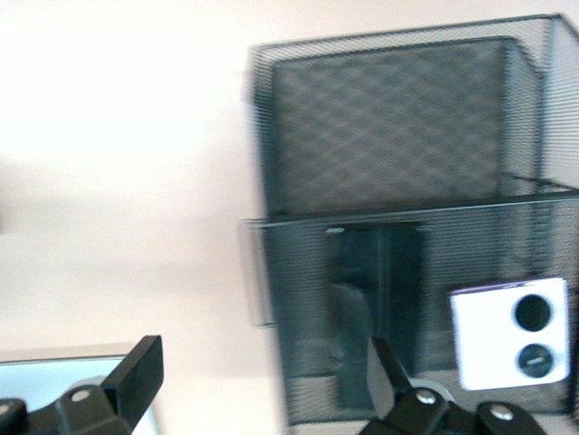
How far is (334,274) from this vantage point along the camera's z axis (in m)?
0.278

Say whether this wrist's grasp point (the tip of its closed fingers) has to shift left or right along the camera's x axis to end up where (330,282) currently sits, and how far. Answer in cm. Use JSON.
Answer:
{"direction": "right", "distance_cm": 4.2}

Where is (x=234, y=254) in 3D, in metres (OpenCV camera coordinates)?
(-0.066, 0.041, 0.407)

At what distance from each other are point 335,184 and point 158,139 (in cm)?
19.9

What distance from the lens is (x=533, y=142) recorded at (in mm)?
326

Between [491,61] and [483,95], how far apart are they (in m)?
0.033

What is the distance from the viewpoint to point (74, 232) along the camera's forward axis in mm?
411

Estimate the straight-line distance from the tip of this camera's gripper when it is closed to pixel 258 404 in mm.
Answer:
343

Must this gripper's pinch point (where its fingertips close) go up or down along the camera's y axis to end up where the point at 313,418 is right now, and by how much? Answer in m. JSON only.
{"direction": "down", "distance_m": 0.121}

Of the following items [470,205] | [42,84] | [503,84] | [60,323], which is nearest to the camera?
[470,205]

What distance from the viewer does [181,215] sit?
1.311 feet

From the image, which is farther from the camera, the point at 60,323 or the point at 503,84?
the point at 60,323

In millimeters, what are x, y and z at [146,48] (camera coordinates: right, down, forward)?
(-151, -177, 361)

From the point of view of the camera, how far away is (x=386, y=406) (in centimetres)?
11.8

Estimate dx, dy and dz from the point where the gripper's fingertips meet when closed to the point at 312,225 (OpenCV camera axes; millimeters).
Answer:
(25, -55, 79)

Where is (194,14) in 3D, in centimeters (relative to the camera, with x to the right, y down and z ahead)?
(-9.8, -20.6, 35.1)

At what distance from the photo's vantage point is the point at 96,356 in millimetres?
448

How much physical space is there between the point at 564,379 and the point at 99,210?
486 millimetres

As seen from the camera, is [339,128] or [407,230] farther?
[339,128]

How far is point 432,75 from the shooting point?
35.1 cm

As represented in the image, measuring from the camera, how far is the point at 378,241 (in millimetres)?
264

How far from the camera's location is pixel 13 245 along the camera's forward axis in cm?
41.9

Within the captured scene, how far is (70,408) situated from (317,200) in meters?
0.311

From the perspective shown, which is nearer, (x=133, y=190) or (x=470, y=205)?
(x=470, y=205)

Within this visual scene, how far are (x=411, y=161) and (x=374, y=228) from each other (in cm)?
14.6

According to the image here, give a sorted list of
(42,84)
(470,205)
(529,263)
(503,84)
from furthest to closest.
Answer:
1. (42,84)
2. (503,84)
3. (529,263)
4. (470,205)

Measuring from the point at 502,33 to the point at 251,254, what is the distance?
34.3cm
